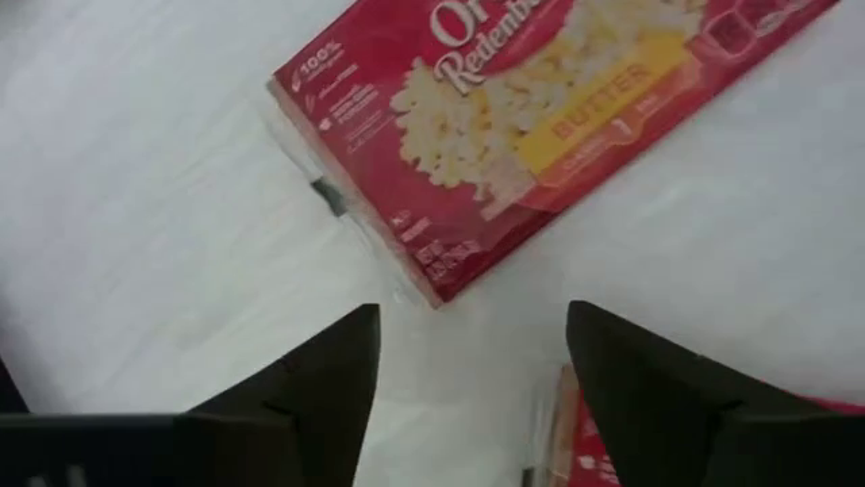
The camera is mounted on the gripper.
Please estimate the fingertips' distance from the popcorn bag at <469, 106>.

7.7 centimeters

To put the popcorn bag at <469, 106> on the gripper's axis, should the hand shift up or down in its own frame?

up

